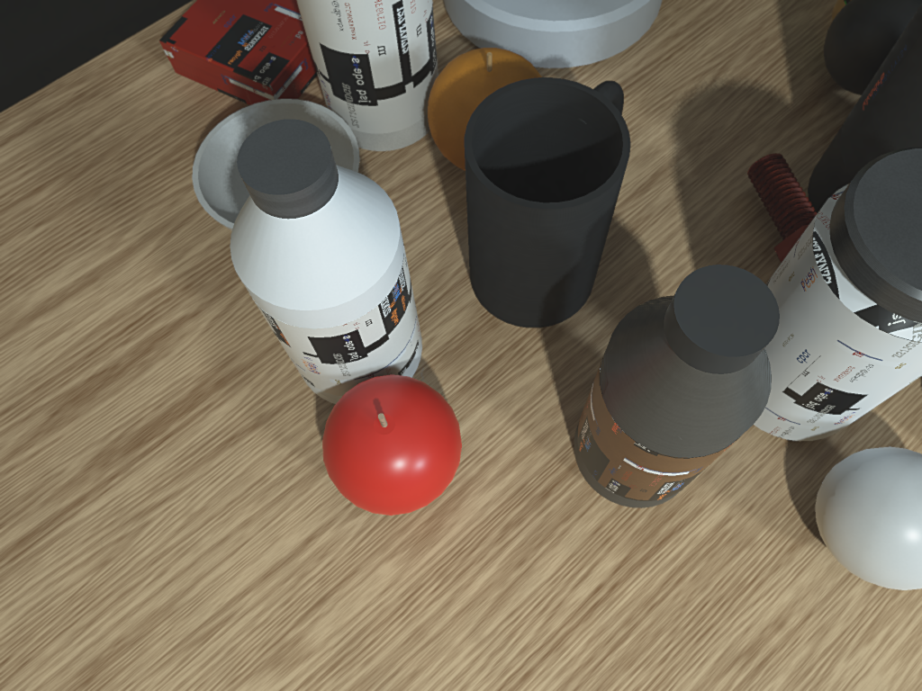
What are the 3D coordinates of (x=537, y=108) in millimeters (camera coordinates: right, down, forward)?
(33, -102, 311)

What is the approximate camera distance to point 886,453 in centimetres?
29.0

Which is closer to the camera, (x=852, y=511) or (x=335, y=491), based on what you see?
(x=852, y=511)

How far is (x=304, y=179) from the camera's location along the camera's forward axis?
0.739 feet

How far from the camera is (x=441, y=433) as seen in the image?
29.7 centimetres

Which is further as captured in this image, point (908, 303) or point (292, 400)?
point (292, 400)

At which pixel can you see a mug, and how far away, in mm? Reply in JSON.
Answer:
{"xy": [542, 163], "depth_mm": 345}

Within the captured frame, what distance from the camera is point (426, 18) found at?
0.36 metres

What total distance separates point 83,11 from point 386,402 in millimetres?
1522

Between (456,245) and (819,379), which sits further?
(456,245)

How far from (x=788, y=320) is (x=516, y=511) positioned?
0.466ft

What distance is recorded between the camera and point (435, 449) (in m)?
0.29

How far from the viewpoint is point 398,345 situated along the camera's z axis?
0.32 meters

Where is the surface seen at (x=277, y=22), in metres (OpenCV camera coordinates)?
(-0.108, -0.190, 0.424)

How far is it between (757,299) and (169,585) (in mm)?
271

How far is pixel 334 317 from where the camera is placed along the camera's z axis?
10.44 inches

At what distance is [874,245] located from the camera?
0.23 metres

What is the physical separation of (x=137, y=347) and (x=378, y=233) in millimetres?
180
